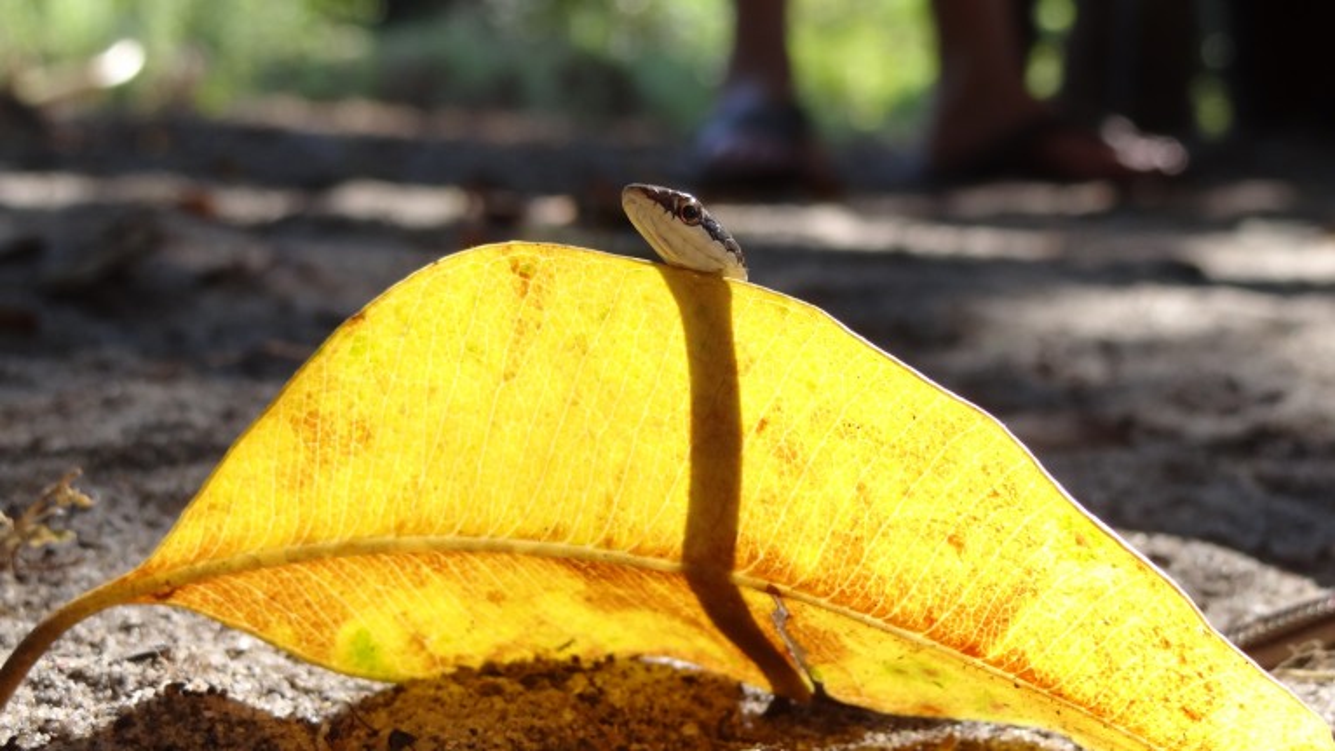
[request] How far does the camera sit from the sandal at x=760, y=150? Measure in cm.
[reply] approx. 234 cm
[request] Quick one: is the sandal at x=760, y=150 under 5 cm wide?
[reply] no
